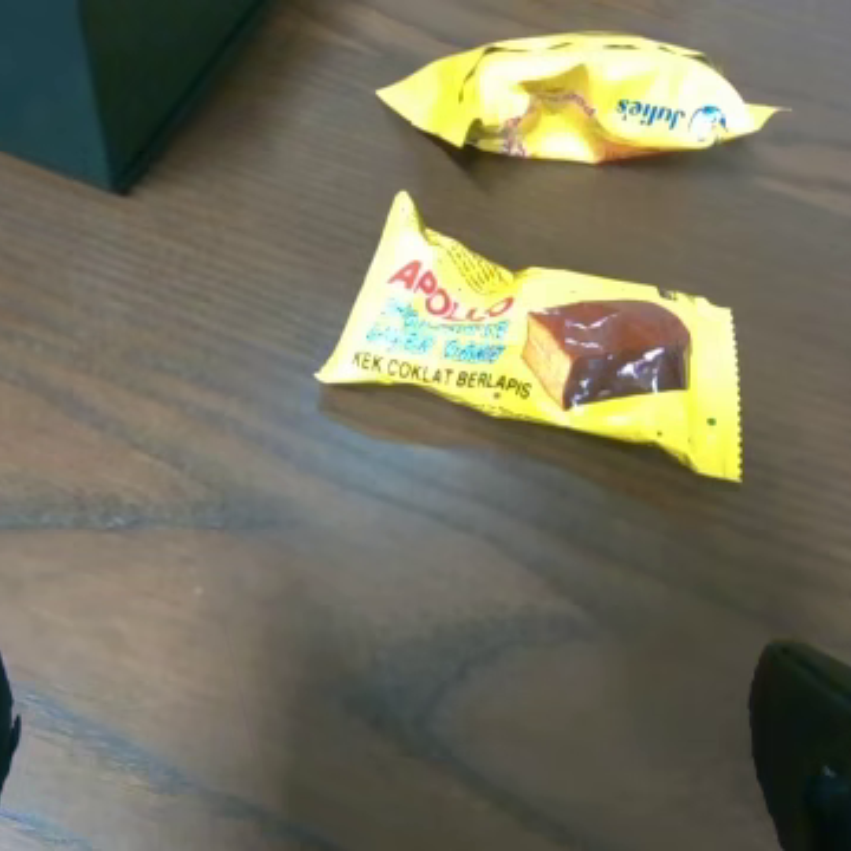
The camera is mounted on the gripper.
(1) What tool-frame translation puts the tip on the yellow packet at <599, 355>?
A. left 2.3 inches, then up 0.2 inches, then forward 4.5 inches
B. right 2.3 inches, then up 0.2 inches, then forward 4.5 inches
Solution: B
